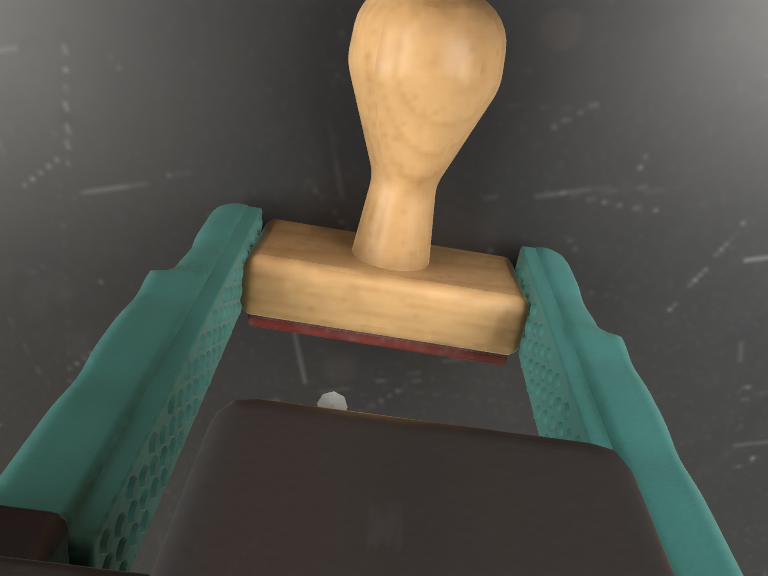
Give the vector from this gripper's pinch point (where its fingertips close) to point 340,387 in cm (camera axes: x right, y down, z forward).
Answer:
(-1.3, 3.5, 2.0)

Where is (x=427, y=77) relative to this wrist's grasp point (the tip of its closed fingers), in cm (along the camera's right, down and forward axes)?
(0.7, -3.1, -4.2)

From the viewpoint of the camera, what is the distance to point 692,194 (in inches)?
6.54

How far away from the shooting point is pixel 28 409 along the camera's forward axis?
0.19 meters

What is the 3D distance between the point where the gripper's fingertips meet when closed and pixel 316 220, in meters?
0.02

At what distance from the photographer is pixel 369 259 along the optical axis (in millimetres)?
150

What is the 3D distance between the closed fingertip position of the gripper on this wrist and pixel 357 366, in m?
0.03

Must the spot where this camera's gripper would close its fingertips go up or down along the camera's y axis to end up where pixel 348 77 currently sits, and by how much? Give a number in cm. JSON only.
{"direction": "up", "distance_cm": 4.1}

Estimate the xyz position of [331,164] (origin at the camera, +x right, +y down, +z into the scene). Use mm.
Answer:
(-13, -30, 165)

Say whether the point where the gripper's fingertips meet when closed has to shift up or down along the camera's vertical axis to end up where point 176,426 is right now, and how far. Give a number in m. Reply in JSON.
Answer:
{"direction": "down", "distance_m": 0.028}

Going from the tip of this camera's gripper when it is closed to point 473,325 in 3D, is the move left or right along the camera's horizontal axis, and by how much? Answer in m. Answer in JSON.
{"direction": "right", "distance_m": 0.018}

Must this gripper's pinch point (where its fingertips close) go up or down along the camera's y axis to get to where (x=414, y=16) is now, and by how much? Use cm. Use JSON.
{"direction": "up", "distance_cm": 4.2}

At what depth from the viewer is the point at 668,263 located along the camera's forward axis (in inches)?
6.81

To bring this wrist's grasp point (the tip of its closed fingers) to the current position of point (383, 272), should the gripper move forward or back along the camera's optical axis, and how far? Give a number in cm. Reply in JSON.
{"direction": "back", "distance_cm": 2.1}

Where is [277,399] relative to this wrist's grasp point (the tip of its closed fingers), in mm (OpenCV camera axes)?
(-30, 38, 22)

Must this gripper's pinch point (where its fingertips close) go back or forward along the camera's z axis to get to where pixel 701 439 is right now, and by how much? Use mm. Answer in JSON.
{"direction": "forward", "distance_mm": 24}

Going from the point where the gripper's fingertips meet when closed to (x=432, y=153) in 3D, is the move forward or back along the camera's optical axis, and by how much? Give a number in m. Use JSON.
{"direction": "back", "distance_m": 0.030}

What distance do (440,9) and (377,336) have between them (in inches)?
2.66

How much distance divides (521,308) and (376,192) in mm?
39

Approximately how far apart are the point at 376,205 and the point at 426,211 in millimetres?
11
